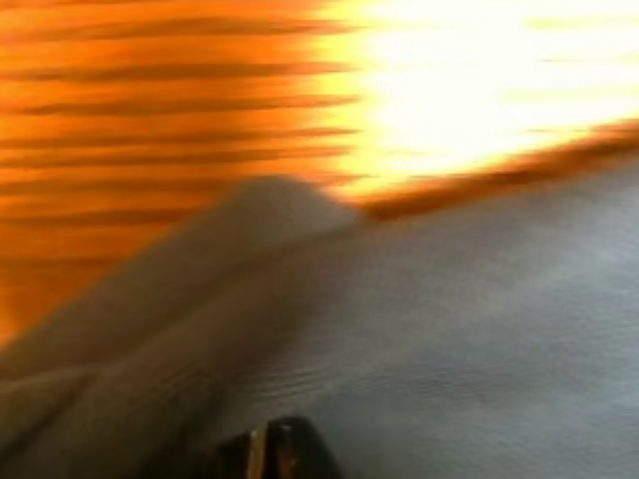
Order the spot at x=495, y=218 and the spot at x=253, y=455 by distance to the camera: which is closest? Answer: spot at x=253, y=455
What depth would a depth sensor at the camera report for the spot at x=473, y=418? Measure in millimeters. Digits only. Answer: 114
Can you tell how far the spot at x=108, y=27 is from the camera? Measure in millimeters. Digits only. Answer: 101
Tell me the distance from the camera to the spot at x=449, y=148. Measure in millimeters. Digits only. Answer: 107
What depth does the camera see the spot at x=304, y=146 at? Measure in millimeters. Digits only. Answer: 106
What's the camera depth reading for the spot at x=194, y=244? Measure in millimeters. Digits only. Answer: 107
Give the 3D distance separating the spot at x=473, y=418 and the spot at x=449, y=148. Measure in millimeters. Digits only. Answer: 42
